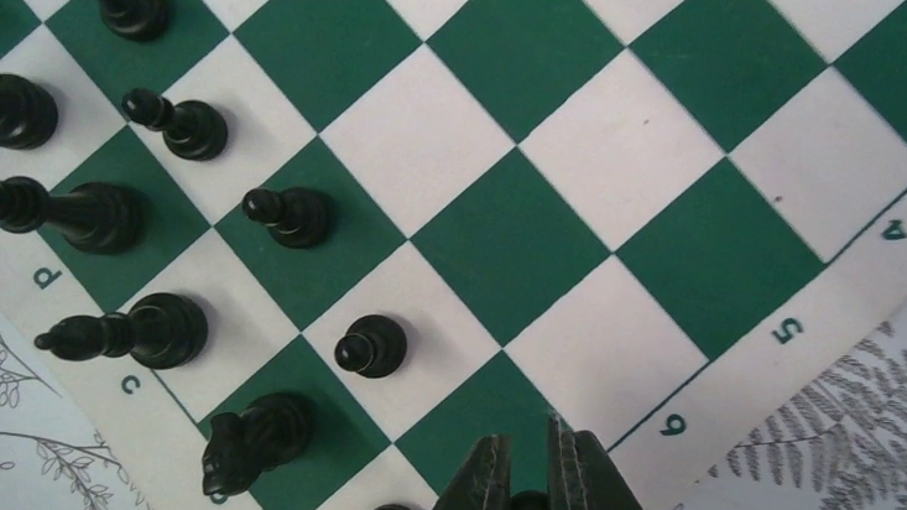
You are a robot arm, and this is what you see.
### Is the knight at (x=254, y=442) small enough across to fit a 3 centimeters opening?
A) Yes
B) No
A

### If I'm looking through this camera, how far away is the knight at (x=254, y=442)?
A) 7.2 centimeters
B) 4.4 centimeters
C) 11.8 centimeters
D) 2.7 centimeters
C

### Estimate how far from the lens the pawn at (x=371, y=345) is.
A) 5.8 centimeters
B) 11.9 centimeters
B

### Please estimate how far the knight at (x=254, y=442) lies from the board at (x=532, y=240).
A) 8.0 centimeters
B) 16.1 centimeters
A

